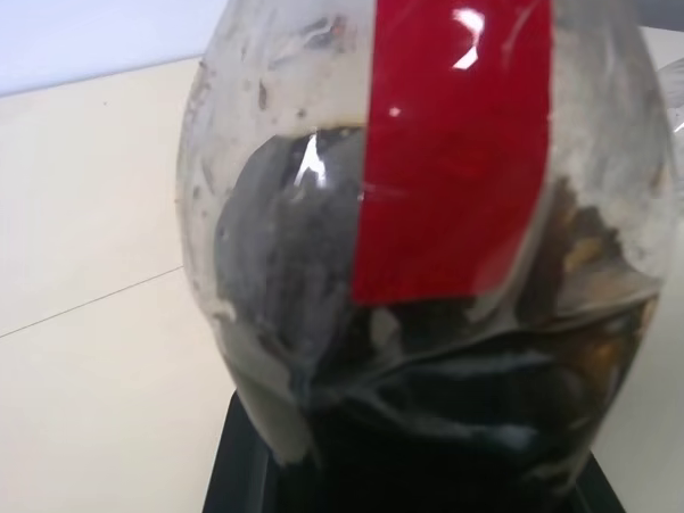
Seen from the camera, the spot at pixel (47, 308) lies at a depth of eight inches.
Measured from the camera, the spot at pixel (29, 348) is seven inches away.
The straight-line distance between the spot at pixel (632, 436) and the spot at pixel (29, 348) is nine inches.
